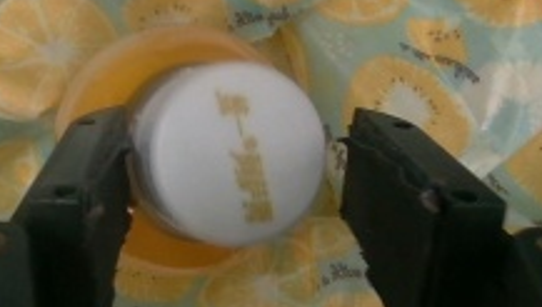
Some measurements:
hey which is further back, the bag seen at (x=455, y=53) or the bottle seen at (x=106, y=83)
the bag

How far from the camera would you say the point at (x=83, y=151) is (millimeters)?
85 mm

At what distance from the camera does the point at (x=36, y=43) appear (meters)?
0.143 m

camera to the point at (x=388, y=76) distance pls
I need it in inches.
8.4 in

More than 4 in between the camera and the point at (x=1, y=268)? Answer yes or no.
no

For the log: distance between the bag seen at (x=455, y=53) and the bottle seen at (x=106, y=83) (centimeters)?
14.2 cm

